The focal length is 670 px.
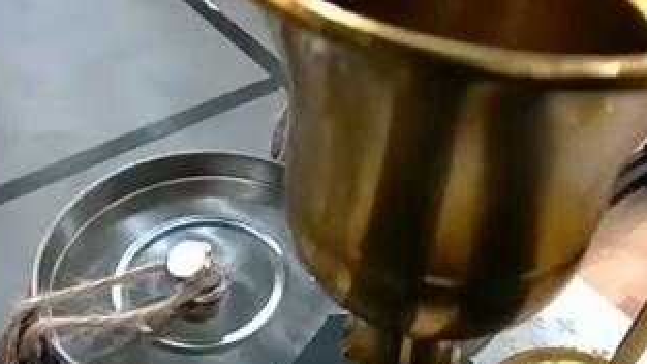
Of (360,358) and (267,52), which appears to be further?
(267,52)

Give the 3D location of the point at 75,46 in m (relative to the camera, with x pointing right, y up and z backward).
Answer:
(-0.823, 0.446, -2.243)

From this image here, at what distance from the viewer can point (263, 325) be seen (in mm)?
140

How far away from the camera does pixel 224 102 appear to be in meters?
2.03

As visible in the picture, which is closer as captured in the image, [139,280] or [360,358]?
[360,358]

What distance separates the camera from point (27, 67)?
2.15 m

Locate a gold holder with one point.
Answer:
[509,94]

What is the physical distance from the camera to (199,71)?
2142mm

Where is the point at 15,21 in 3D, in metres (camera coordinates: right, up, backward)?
(-1.072, 0.554, -2.351)

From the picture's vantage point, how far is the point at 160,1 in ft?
8.05

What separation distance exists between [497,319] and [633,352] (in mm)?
137

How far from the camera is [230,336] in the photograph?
13.7cm

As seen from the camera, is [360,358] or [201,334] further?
[201,334]

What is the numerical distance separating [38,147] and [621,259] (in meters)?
1.73

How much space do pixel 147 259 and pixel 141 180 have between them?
0.02 m

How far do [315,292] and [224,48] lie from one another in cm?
216.9

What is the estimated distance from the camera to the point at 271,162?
17.2 cm

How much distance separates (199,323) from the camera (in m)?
0.14
